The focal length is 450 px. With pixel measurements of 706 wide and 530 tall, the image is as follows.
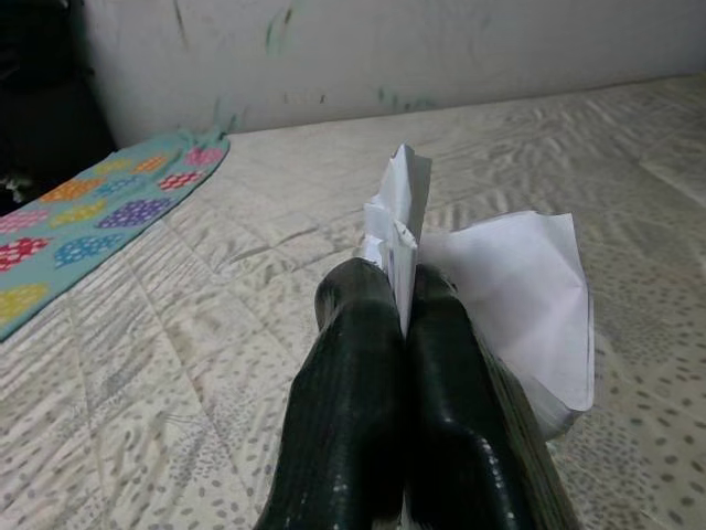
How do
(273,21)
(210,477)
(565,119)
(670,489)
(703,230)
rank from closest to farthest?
(670,489) → (210,477) → (703,230) → (565,119) → (273,21)

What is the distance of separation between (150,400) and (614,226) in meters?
0.613

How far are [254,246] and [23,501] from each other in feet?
1.414

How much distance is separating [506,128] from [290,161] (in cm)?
52.4

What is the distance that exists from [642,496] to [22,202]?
1.698 metres

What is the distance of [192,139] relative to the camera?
4.582 ft

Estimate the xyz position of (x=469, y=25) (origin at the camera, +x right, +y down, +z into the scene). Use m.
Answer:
(0.329, -0.654, 1.245)

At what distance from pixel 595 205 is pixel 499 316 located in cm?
65.5

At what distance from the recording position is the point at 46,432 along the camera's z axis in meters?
0.450

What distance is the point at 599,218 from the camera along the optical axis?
63.4 centimetres

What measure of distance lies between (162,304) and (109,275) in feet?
0.587

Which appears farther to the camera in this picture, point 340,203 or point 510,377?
point 340,203

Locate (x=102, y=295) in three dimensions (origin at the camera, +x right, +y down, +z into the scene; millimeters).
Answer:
(-378, 53, 680)

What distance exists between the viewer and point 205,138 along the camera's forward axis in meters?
1.409

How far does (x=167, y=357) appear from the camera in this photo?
1.697 feet

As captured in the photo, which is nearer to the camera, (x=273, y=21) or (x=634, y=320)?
(x=634, y=320)

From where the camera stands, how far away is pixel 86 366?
20.96 inches

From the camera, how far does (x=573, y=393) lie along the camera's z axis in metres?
0.088

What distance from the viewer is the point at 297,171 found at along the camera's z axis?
3.377 ft

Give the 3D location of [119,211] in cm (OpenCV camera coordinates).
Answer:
(-51.3, -10.9, 99.2)

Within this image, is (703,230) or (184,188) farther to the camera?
(184,188)

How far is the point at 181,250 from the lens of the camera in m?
0.771

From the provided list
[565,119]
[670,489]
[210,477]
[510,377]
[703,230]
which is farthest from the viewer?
[565,119]
